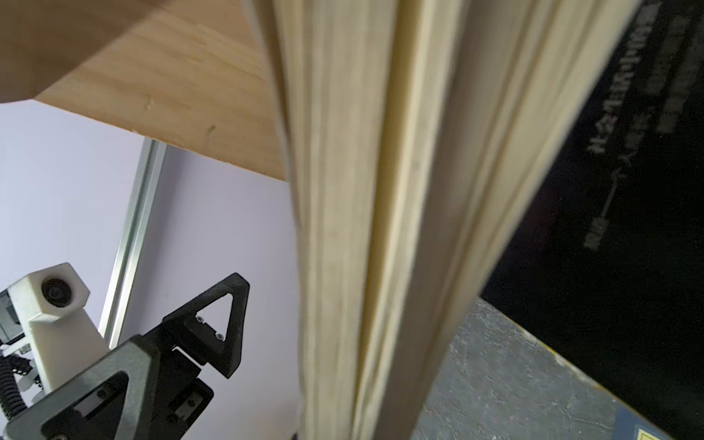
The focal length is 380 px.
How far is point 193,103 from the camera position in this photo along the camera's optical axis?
209 millimetres

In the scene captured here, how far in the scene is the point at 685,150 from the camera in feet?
0.278

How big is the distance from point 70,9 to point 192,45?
0.177 ft

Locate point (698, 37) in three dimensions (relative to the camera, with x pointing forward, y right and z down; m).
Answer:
(0.088, 0.077, -0.038)

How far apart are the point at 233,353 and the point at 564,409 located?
29.1 cm

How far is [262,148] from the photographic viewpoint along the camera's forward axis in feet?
0.749

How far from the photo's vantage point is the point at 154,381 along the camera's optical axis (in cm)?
17.9

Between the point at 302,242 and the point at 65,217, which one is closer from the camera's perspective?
the point at 302,242

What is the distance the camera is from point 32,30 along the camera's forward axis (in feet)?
0.544

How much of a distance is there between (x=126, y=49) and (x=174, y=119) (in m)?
0.037

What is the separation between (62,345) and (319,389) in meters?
0.255

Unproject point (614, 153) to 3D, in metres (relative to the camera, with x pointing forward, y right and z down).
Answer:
(0.097, 0.065, -0.015)

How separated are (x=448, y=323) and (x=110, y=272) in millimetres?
615

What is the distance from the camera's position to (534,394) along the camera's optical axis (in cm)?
36.4

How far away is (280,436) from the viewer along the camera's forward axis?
730 mm

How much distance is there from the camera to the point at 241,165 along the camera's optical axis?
226mm

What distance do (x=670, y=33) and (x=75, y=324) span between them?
32.2cm

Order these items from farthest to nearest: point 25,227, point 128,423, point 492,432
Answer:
point 25,227 → point 492,432 → point 128,423

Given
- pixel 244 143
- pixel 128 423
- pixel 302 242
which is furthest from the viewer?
pixel 244 143

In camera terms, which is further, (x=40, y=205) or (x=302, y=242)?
(x=40, y=205)

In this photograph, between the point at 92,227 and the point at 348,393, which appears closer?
the point at 348,393

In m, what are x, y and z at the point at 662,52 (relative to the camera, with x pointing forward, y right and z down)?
(0.094, 0.074, -0.037)

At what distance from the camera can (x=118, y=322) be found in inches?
21.71
